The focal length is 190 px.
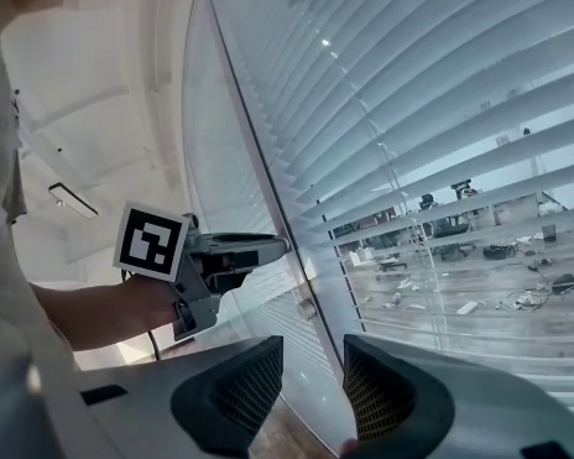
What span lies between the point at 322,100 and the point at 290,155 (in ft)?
0.293

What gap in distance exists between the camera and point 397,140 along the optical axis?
0.418ft

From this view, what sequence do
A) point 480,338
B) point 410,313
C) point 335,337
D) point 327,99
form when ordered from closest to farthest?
1. point 480,338
2. point 410,313
3. point 327,99
4. point 335,337

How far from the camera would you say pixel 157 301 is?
0.588 ft

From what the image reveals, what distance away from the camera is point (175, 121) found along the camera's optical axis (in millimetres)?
1387

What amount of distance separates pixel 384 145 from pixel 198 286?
22.7 cm

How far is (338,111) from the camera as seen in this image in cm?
17.0

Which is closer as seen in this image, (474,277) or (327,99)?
(474,277)

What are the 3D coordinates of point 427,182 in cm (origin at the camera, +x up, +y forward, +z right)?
(3.8, 11.6, 10.4)

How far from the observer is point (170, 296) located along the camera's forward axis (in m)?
0.181

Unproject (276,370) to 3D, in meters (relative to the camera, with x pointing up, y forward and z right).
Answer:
(-0.080, 0.090, -0.008)

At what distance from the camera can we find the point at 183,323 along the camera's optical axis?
0.205 metres

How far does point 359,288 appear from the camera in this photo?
0.679 ft

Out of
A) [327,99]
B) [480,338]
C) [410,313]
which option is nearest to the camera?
[480,338]

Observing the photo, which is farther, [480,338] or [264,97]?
[264,97]

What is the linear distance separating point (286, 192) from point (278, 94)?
0.470 ft

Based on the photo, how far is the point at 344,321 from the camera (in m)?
0.242

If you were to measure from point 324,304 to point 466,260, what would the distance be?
0.653 ft

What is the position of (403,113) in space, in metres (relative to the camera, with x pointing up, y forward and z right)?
(0.093, 0.116, 0.086)

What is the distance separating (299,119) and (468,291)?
0.256 m

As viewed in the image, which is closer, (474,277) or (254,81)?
(474,277)

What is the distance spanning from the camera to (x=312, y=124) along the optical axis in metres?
0.206

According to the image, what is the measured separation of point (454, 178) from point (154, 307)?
0.993ft
